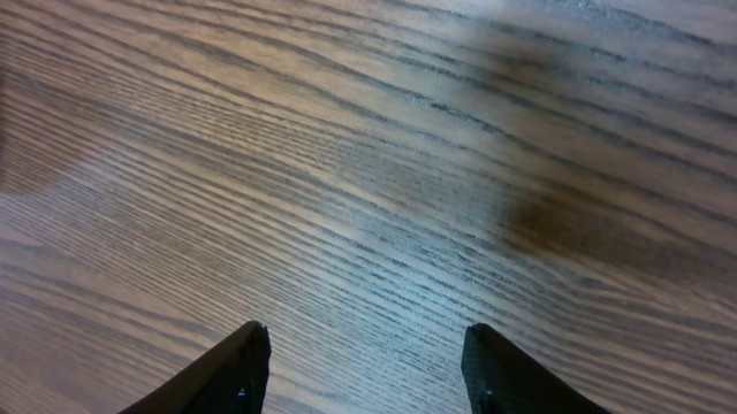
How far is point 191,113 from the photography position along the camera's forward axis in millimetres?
141

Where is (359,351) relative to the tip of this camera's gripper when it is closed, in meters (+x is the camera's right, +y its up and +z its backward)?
(-0.002, -0.023, -0.054)

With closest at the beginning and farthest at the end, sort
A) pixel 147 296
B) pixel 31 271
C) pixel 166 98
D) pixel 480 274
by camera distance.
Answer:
1. pixel 480 274
2. pixel 166 98
3. pixel 147 296
4. pixel 31 271

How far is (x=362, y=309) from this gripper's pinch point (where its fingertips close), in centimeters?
4.7

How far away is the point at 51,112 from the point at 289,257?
0.13 m

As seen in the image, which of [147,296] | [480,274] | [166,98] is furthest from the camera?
[147,296]

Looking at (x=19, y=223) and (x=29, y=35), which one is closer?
(x=29, y=35)

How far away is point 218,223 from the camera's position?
153 mm

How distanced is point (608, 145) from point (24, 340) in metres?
0.34

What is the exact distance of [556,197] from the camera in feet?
0.35

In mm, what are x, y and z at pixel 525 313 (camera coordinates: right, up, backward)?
(52, -35, -120)

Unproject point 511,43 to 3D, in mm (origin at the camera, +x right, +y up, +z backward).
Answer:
(39, 43, -98)

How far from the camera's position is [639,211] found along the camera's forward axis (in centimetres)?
10.0

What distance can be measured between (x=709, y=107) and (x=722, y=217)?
2.9 centimetres

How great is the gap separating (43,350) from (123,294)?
0.350ft

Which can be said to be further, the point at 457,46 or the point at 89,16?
the point at 89,16

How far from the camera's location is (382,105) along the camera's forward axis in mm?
115

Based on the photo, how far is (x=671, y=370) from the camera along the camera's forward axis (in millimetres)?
110

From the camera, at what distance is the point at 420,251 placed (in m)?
0.13

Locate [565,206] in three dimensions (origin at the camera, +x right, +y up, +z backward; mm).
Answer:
(57, 0, -106)

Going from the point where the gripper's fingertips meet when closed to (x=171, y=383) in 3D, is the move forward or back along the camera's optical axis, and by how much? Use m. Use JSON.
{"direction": "back", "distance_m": 0.032}

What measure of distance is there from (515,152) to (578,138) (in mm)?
16

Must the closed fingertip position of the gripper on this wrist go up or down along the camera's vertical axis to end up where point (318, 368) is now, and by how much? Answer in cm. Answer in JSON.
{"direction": "down", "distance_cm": 3.5}

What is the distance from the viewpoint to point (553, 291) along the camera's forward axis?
115mm

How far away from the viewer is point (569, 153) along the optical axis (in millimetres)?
102

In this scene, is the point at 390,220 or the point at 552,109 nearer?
the point at 552,109

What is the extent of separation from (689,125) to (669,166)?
0.01 meters
